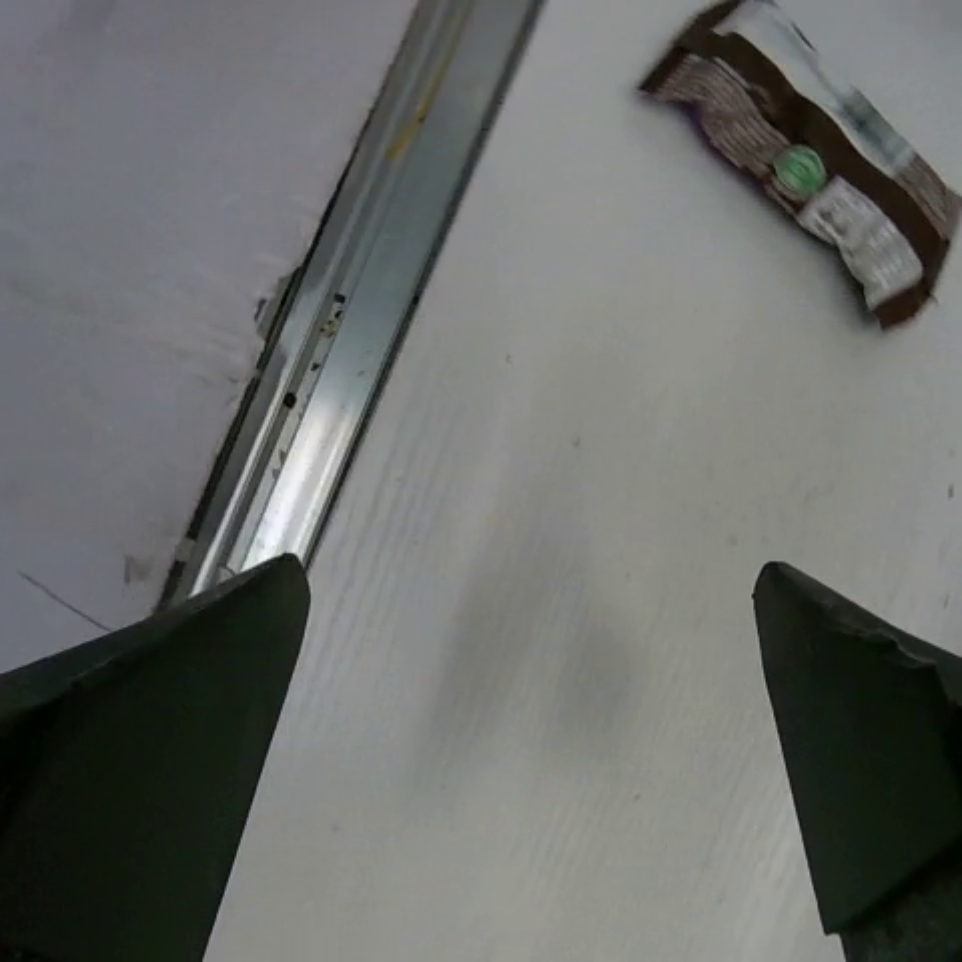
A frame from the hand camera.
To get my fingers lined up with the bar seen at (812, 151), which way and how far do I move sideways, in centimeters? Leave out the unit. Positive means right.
9.3
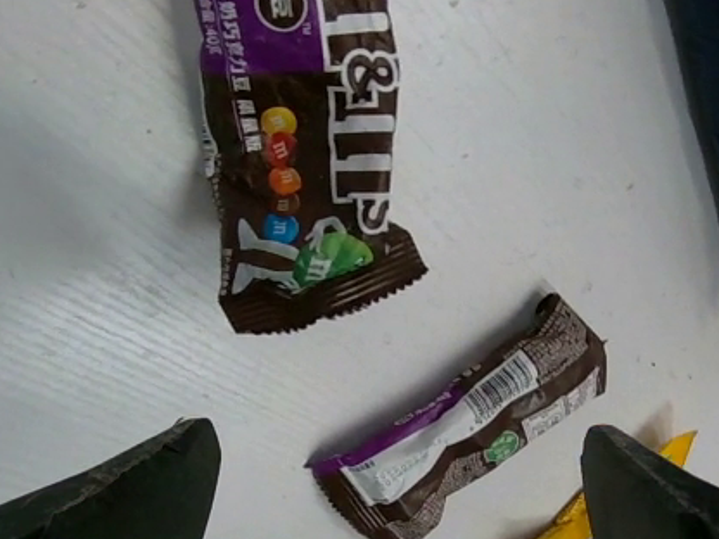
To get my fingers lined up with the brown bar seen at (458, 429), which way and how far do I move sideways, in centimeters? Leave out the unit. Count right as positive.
1.9
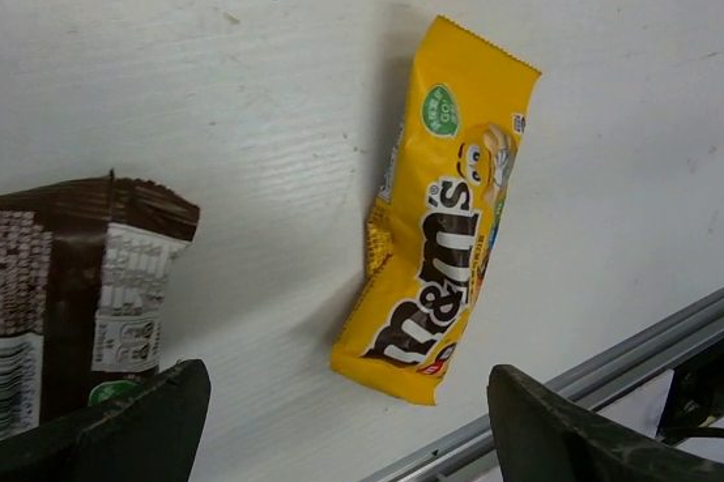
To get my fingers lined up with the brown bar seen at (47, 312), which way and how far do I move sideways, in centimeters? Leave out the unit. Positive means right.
-7.6
